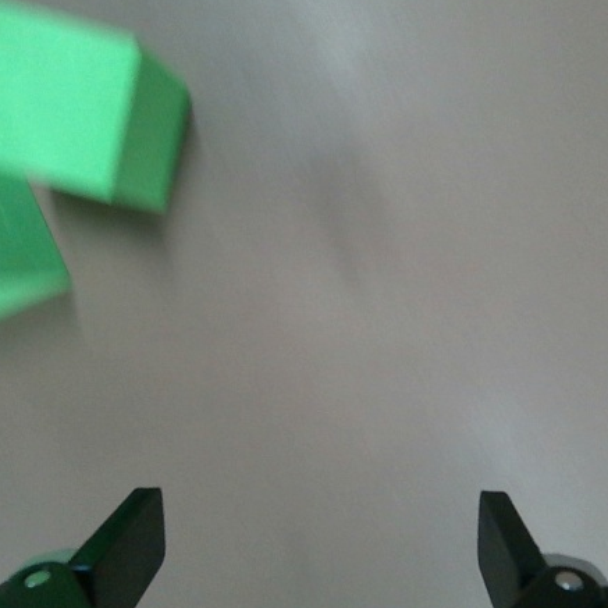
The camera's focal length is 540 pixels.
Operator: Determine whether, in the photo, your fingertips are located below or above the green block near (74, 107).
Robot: below
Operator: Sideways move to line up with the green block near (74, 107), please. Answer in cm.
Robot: 9.9 to the left
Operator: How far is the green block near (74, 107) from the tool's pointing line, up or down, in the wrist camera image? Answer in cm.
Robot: 14.1 up
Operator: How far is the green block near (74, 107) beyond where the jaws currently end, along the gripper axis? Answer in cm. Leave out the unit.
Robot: 5.7
